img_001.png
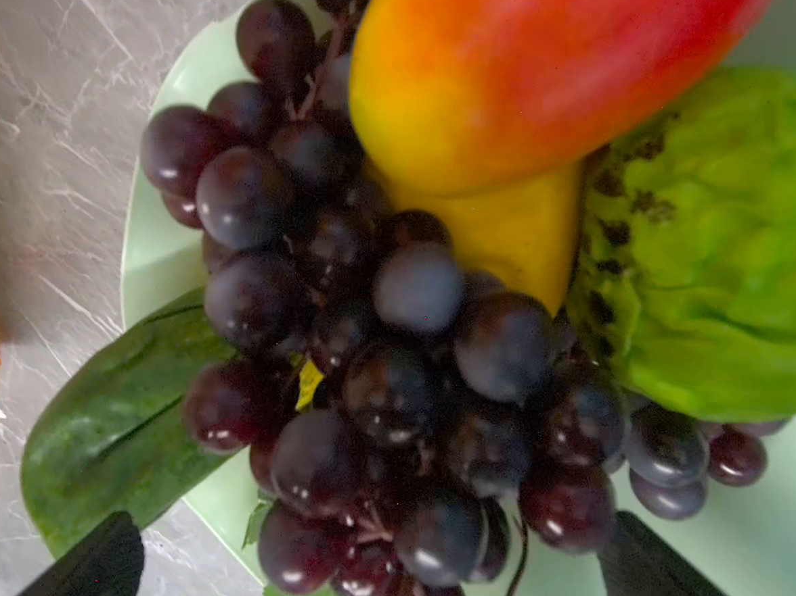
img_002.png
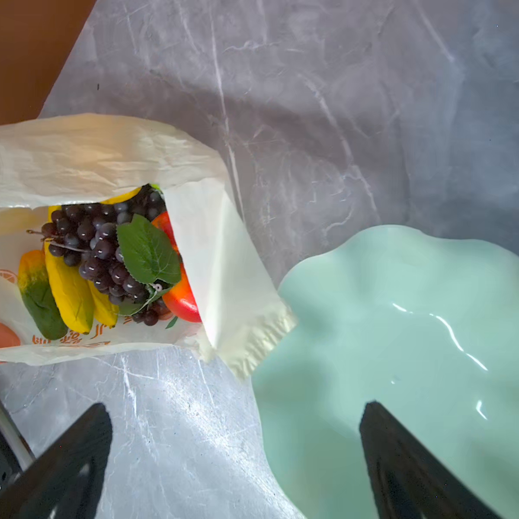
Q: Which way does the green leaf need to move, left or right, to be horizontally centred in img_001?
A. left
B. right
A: B.
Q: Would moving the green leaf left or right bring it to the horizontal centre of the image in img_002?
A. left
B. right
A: B.
